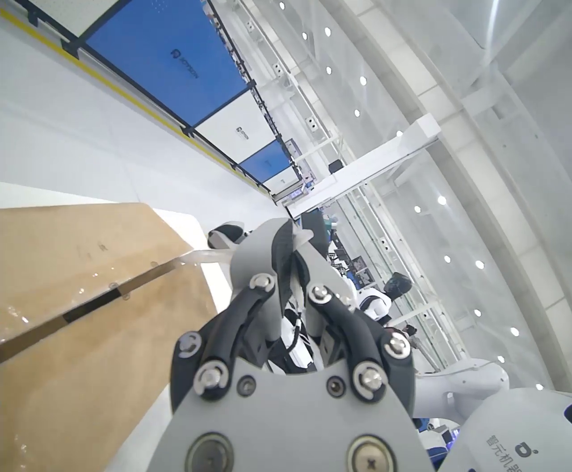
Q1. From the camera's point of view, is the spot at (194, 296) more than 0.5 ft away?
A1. yes

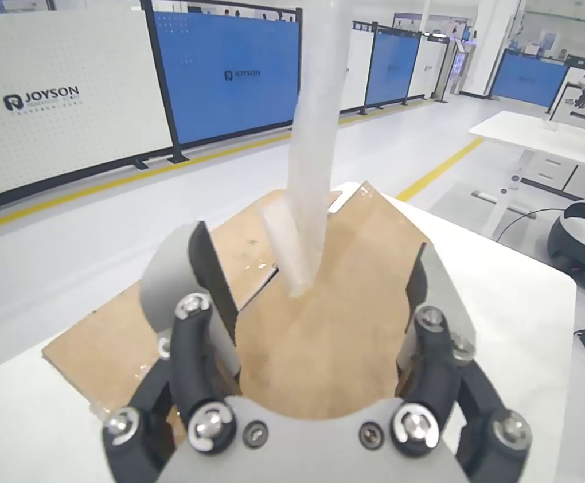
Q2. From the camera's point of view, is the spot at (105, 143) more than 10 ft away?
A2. no

